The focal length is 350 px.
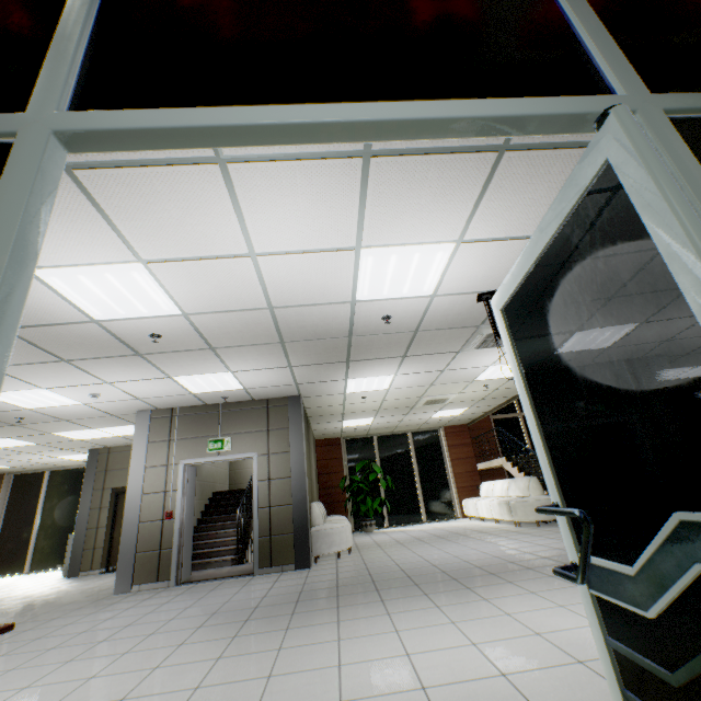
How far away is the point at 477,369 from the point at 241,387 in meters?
4.84

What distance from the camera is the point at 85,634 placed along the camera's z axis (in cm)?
400

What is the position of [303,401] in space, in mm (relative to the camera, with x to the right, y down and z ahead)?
(-1091, 1193, 8211)

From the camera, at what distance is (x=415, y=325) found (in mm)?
5109

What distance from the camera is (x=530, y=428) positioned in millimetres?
1607

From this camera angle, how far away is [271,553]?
6.50 meters

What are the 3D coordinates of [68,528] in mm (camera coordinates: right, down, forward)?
(-9719, 6133, 12078)

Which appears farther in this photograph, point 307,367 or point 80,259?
point 307,367

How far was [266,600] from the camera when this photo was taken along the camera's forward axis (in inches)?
178

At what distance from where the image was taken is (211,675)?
261 centimetres

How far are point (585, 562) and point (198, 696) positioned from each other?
267cm

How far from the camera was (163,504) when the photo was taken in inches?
266

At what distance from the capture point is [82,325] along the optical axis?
13.5ft

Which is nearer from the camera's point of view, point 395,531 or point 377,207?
point 377,207

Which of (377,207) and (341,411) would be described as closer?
(377,207)

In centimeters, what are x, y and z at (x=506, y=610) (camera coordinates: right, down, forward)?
(142, 237, 319)

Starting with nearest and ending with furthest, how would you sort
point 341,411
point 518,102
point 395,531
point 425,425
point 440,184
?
point 518,102 → point 440,184 → point 341,411 → point 395,531 → point 425,425

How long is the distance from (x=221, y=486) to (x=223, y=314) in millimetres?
9569

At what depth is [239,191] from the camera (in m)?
2.62

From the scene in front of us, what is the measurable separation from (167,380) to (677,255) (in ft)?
21.5

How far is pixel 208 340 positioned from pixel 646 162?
4765mm

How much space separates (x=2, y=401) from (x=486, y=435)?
12.8m

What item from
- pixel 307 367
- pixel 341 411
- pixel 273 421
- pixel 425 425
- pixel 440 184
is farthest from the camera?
pixel 425 425
